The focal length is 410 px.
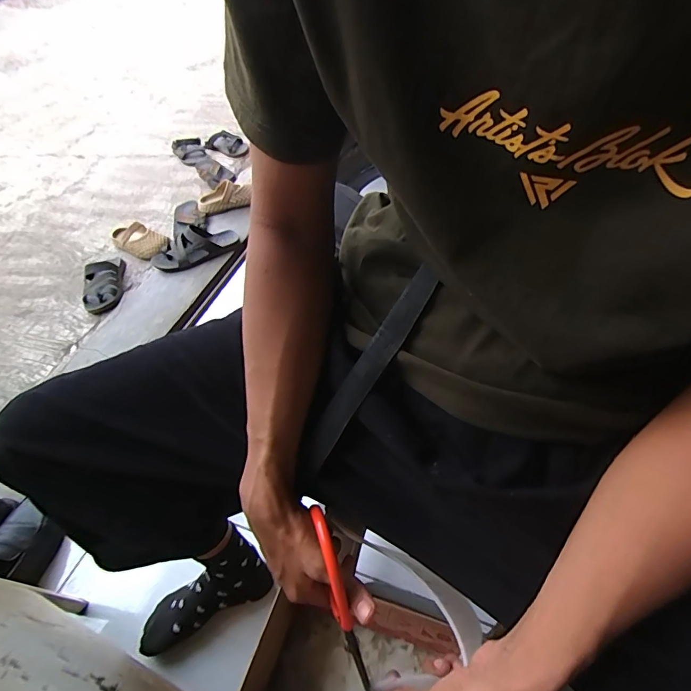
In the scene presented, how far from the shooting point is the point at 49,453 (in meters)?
0.385

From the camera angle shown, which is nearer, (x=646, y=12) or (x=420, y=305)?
(x=646, y=12)

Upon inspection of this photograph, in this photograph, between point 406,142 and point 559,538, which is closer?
point 406,142

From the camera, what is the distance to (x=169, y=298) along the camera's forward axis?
3.998ft

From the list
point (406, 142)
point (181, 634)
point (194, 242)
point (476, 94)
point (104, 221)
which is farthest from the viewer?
point (104, 221)

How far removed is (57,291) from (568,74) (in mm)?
1476

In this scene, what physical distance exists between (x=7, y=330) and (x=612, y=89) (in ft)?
4.801

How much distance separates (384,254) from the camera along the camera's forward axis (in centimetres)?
33.0

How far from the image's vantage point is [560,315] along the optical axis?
0.743ft

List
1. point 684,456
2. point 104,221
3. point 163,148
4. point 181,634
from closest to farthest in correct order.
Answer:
point 684,456
point 181,634
point 104,221
point 163,148

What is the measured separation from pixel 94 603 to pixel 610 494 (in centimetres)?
84.5

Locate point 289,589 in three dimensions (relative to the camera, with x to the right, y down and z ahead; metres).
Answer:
(-0.048, 0.213, 0.361)

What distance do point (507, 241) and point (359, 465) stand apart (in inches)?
8.25

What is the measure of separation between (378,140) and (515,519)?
0.896 ft

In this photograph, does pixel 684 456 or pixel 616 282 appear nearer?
pixel 616 282

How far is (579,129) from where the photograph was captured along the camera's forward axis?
16.9cm

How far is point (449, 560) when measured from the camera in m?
0.324

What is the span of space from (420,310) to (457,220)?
86 mm

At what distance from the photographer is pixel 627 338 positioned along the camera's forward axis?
209mm

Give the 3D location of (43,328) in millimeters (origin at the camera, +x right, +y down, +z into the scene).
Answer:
(-831, -47, 1180)

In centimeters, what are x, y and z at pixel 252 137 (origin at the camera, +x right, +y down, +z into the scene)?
(-6.1, -13.8, 27.6)

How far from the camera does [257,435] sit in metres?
0.345

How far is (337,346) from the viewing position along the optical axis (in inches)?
13.77
